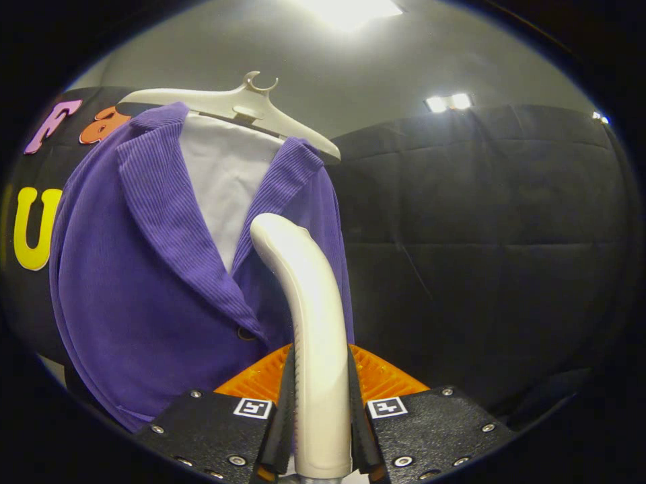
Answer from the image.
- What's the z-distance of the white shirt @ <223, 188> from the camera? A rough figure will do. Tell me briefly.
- Roughly 212 millimeters from the viewpoint.
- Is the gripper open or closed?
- The gripper is closed around a white handheld object.
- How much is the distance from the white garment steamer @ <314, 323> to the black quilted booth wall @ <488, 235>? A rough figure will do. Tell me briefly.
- Best guess: 599 millimeters.
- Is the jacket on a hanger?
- Yes, the jacket is on a white hanger.
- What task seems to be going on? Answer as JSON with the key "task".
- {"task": "steaming a hanging jacket"}
